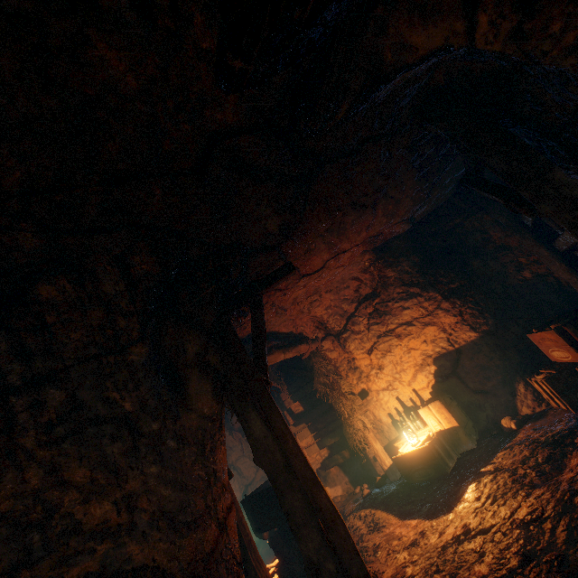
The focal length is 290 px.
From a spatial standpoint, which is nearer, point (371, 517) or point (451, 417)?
point (371, 517)

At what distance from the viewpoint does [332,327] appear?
26.0 ft

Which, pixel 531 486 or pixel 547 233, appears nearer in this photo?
pixel 531 486

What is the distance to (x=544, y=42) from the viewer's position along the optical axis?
1.85 metres

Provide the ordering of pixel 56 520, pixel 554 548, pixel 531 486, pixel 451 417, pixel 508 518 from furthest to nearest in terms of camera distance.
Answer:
pixel 451 417, pixel 531 486, pixel 508 518, pixel 554 548, pixel 56 520

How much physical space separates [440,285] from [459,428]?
3.09m

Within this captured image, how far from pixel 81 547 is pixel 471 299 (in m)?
7.30

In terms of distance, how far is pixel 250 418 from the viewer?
3600mm

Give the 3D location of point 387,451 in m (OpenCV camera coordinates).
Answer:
(2.77, 4.54, 8.10)

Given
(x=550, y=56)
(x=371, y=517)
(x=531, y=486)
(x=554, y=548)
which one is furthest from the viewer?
(x=371, y=517)

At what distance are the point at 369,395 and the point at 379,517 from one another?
2.87 m

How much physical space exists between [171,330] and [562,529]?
4653 mm

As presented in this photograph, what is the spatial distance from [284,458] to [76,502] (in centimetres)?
202

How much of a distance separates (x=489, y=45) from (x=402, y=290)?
5.60 meters

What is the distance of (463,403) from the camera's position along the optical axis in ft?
22.0

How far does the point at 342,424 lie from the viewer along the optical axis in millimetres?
7797

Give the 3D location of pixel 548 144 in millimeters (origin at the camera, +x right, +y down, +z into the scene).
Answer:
(3227, -1790, 3592)

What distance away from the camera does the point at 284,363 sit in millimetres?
9055

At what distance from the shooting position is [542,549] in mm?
2822

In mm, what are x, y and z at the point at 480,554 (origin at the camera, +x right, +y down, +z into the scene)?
(2176, 3020, 3293)

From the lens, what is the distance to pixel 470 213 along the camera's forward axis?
6656mm

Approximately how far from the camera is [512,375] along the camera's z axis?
5.85m

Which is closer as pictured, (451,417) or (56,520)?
(56,520)
